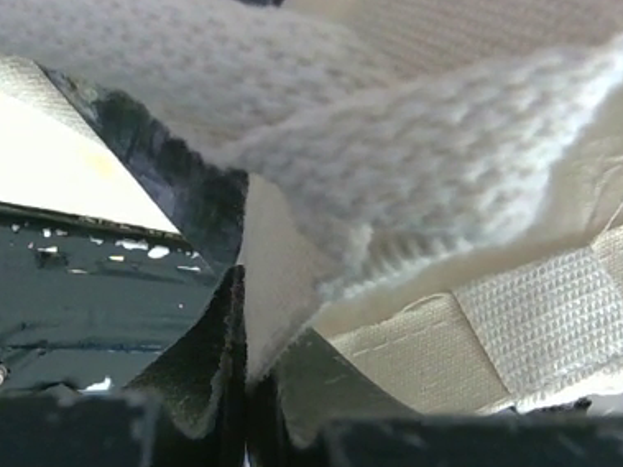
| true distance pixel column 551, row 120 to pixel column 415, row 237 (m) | 0.018 |
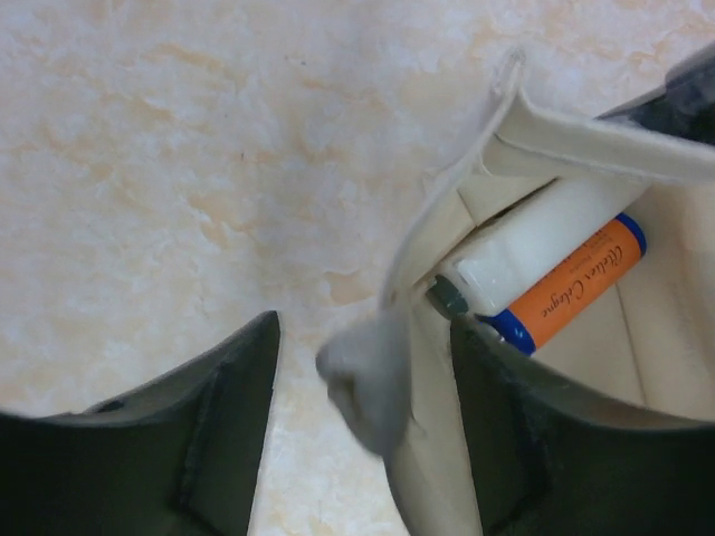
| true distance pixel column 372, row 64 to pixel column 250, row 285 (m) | 0.210 |
